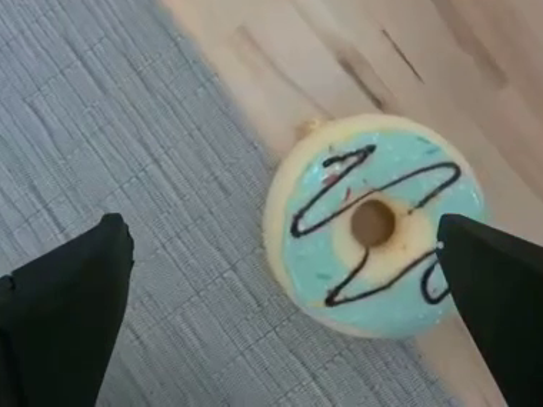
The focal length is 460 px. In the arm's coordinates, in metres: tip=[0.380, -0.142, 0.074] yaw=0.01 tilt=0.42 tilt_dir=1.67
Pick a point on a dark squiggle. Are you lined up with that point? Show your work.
Dark squiggle: at (357, 156)
Where the gripper would land: (278, 213)
Error right in the picture ≈ 0.028 m
Error up in the picture ≈ 0.021 m
Picture right, in the arm's axes = (cos(yaw), sin(yaw)) = (cos(0.01), sin(0.01)) = (1.000, 0.010)
Picture up, in the arm's axes = (-sin(yaw), cos(yaw)) = (-0.010, 1.000)
Move = error right × picture right + error up × picture up = 0.028 × (1.000, 0.010) + 0.021 × (-0.010, 1.000) = (0.028, 0.021) m
New position = tip + move = (0.380, -0.142) + (0.028, 0.021) = (0.408, -0.121) m
Distance to move = √(0.028² + 0.021²) = 0.035 m
Lined up (within 0.02 m)? 0.035 ≥ 0.02, so no
